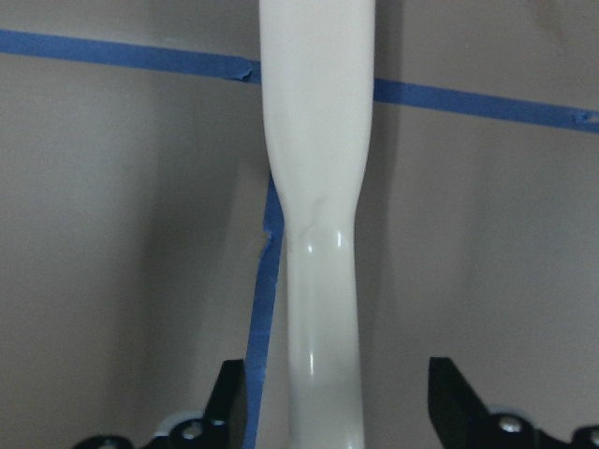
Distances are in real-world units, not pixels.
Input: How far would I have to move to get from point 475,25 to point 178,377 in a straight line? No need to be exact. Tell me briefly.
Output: roughly 212 millimeters
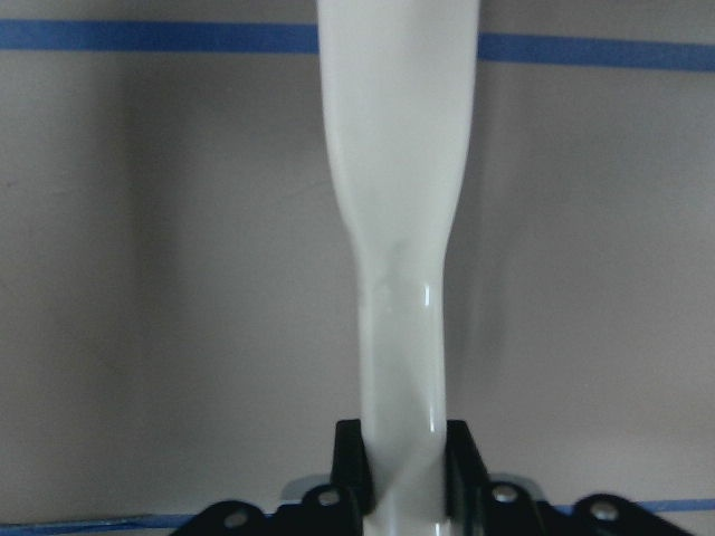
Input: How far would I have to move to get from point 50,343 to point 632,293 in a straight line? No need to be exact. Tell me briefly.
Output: roughly 264 millimeters
